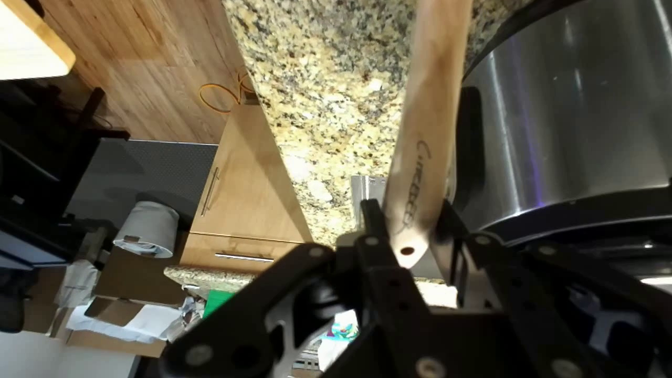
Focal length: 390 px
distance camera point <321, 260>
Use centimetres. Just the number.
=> 12
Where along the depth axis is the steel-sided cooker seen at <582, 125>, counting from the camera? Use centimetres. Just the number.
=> 20
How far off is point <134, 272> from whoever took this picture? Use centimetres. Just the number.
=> 332
